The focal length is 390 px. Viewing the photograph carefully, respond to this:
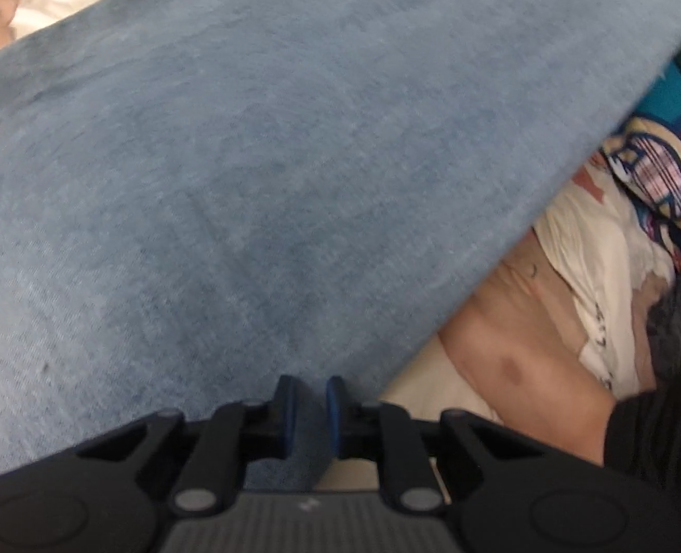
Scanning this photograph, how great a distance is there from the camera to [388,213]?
19.1cm

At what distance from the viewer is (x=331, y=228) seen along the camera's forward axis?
18.3cm

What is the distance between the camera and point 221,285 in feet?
0.532

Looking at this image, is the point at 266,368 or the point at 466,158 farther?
the point at 466,158

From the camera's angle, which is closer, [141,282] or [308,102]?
[141,282]

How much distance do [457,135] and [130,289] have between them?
196mm

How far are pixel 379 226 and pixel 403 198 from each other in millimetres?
22

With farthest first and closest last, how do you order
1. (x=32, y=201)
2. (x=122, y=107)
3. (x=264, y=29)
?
(x=264, y=29) > (x=122, y=107) > (x=32, y=201)

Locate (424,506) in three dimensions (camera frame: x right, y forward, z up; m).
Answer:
(0.016, 0.060, -0.042)

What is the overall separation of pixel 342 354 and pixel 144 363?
85mm

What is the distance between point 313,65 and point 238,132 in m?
0.066

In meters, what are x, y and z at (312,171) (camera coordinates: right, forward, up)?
(-0.013, 0.190, 0.053)

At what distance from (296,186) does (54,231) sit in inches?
4.95

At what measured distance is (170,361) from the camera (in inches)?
5.72

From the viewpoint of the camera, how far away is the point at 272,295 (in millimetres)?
167

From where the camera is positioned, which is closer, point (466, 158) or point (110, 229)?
point (110, 229)

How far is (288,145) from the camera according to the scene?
0.191m

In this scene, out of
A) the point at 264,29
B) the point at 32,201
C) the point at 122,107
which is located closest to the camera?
the point at 32,201

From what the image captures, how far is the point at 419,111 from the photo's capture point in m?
0.212

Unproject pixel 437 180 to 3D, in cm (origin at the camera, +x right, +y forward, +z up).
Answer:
(5.3, 20.1, 5.2)

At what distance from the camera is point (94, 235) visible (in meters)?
0.155

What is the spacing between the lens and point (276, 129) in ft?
0.631

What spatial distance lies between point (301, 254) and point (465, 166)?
4.31 inches
